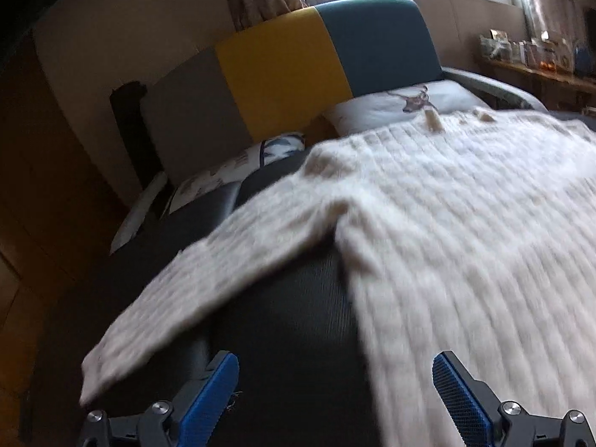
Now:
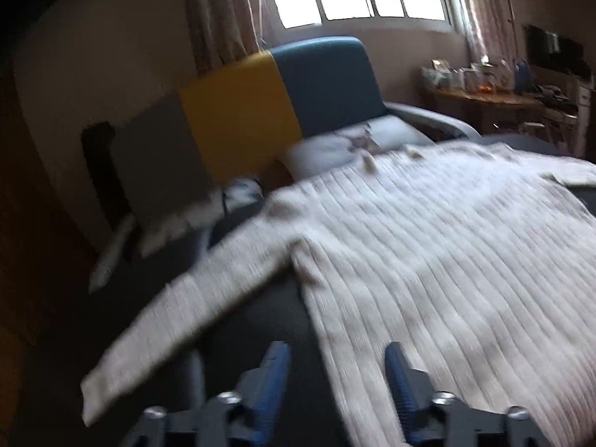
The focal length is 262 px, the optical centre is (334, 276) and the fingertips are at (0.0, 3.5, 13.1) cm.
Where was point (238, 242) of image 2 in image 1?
[267, 202]
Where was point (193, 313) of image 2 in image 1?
[200, 290]
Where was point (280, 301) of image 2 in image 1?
[313, 287]
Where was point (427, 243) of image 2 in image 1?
[515, 226]
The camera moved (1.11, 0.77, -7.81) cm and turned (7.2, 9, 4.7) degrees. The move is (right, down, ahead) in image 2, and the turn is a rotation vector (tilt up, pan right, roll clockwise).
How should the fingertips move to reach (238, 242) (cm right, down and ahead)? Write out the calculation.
Match in image 1: (267, 202)
Lens distortion: too large to triangulate
Depth ≈ 33.8 cm
Right of the camera ≈ -13.2 cm
Down from the camera ≈ -4.6 cm
From the fingertips = (right, down, depth) − fingertips = (-13.2, -4.6, 33.8) − (0.0, 3.5, 13.1) = (-13.2, -8.1, 20.7) cm
Is that point where the fingertips would close? no
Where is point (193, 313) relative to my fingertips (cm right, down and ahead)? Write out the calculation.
Match in image 1: (200, 290)
Lens distortion: too large to triangulate
Depth ≈ 26.1 cm
Right of the camera ≈ -15.7 cm
Down from the camera ≈ 4.1 cm
From the fingertips = (right, down, depth) − fingertips = (-15.7, 4.1, 26.1) − (0.0, 3.5, 13.1) = (-15.7, 0.6, 13.0) cm
Is that point where the fingertips would close? no
